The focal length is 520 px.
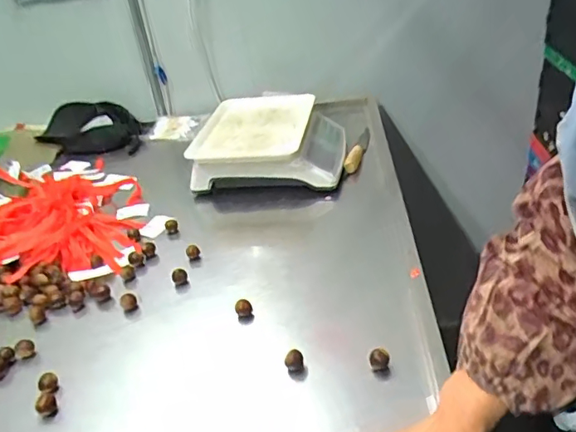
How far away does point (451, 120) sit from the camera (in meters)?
1.256

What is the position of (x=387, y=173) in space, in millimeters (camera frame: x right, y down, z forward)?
(214, -92, 1113)

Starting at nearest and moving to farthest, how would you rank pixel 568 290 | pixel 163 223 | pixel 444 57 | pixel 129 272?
pixel 568 290 → pixel 129 272 → pixel 163 223 → pixel 444 57

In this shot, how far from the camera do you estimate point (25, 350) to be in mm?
670

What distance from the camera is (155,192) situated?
4.210ft

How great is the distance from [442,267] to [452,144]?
0.311m

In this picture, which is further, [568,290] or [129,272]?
[129,272]

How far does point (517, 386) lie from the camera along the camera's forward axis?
0.428 metres

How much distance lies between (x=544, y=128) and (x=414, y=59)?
13.47 inches

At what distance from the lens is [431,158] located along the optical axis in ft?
4.138

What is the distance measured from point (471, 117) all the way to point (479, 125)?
0.031 metres

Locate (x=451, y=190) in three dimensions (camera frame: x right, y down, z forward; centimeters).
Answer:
(41.4, -6.4, 130.4)

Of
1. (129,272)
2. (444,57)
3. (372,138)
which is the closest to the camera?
(129,272)

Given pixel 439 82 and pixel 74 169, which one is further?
pixel 439 82

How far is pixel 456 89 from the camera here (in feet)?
4.066

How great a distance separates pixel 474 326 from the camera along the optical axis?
45.1 cm

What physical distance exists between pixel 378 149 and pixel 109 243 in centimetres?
56.0

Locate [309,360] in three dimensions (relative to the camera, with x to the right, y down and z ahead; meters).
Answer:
(0.026, 0.172, 0.616)

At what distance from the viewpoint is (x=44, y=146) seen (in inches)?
47.39

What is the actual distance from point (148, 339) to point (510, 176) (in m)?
1.042

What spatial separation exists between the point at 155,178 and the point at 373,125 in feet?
1.759

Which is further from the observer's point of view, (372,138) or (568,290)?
(372,138)

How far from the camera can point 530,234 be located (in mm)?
427
